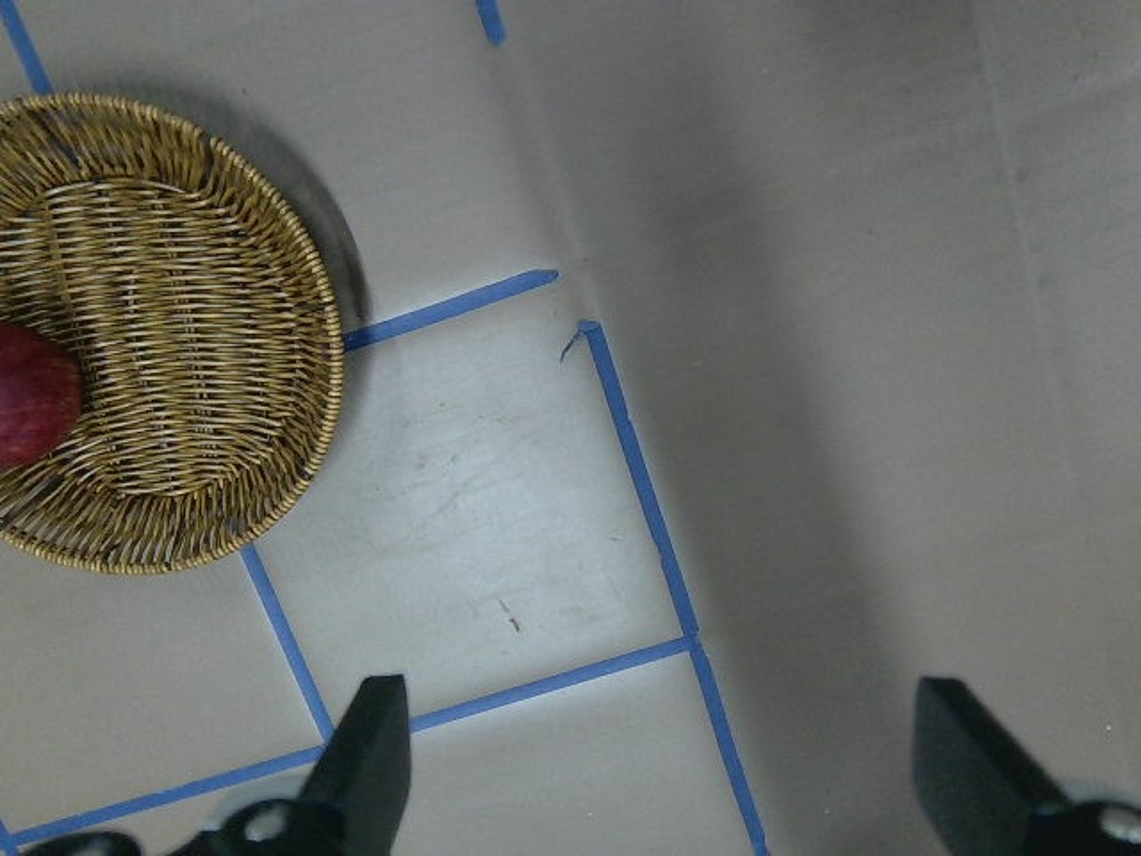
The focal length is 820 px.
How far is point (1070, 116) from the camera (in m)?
0.434
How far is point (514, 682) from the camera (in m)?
0.501
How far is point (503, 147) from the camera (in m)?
0.436
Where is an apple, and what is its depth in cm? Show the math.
Position in the image: (41, 384)
Edge pixels: (41, 334), (41, 457)
Size in the image = 457 - 334 = 123 px
Physical size ~ 6.3 cm
Distance from the camera = focal length * physical size / size in the image = 820 * 6.3 / 123 = 42.0 cm
